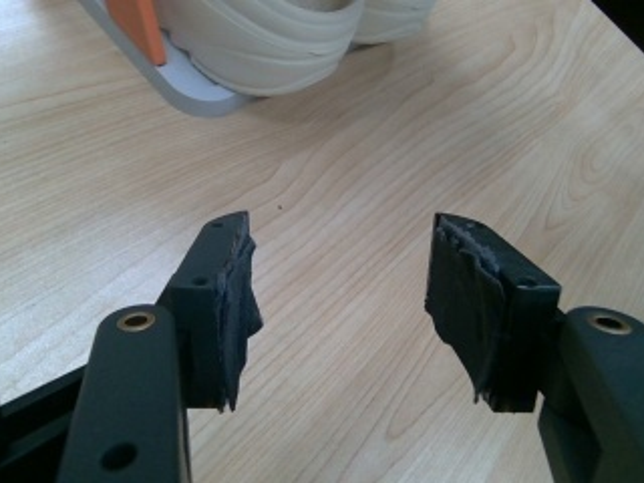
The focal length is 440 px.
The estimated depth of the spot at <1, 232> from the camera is 16 centimetres.
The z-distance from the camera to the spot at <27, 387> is 14 centimetres.
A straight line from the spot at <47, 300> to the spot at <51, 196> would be 4 centimetres long.
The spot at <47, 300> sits 16 centimetres from the camera.
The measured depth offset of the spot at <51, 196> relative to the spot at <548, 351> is 10 centimetres.
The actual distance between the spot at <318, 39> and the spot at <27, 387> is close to 18 centimetres.
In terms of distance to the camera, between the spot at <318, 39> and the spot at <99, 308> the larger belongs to the spot at <318, 39>.
